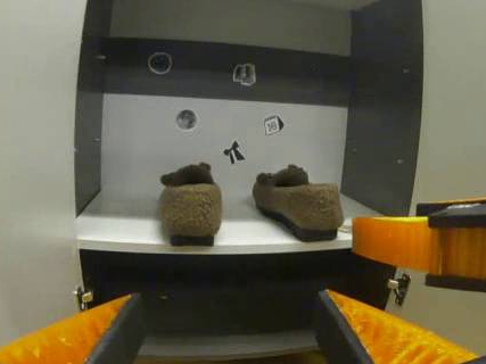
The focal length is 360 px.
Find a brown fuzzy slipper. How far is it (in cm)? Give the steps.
Pixel: (188, 208)
Edge pixels: (158, 204), (222, 204)
Apparent span = 222 - 158 = 64 px
True span ≈ 8.0 cm
Distance = focal length × true span / apparent span = 360 × 8.0 / 64 = 45.0 cm
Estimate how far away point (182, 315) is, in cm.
52.9
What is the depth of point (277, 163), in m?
0.731
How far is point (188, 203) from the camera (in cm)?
42.2
